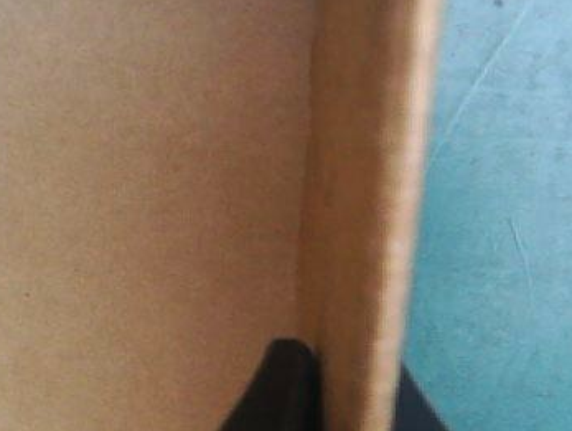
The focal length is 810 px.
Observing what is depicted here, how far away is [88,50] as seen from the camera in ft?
0.583

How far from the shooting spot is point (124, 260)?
0.626 feet

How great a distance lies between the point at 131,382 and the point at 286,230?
0.053 m

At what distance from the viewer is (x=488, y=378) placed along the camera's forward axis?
7.89 inches

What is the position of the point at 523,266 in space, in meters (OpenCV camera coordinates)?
(0.057, 0.012, 0.194)

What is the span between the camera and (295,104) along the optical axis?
0.584ft

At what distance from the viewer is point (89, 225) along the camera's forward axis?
0.189 m

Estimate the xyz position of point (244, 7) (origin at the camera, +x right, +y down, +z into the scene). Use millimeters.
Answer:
(-9, -45, 174)

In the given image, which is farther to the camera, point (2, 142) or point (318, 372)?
point (2, 142)

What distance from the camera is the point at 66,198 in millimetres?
188

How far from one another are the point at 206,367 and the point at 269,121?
0.199 ft

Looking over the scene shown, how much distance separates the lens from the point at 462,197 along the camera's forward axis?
191 mm

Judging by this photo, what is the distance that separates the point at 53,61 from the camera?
0.589 ft

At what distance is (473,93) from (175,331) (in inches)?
3.50

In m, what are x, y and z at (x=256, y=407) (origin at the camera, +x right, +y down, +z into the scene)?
(-0.003, 0.023, 0.098)

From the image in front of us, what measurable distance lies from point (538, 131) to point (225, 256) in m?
0.078

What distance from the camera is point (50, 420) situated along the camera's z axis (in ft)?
0.656

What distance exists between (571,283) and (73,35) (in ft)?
0.420

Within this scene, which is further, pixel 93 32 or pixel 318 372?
pixel 93 32
